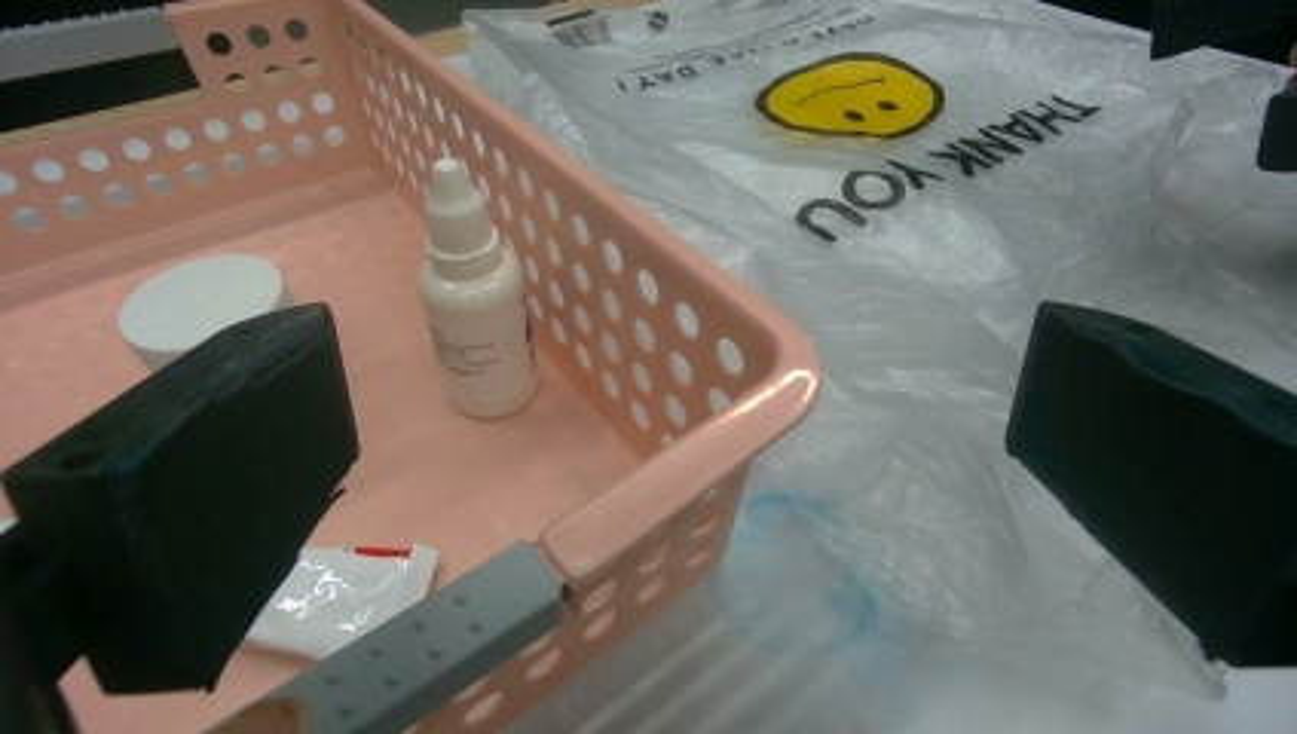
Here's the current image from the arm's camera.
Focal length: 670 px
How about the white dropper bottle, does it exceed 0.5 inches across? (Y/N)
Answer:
Y
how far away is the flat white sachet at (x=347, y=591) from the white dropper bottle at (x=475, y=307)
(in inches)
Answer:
3.3
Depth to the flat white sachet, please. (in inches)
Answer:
6.9
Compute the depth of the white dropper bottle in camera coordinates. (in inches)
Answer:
7.3
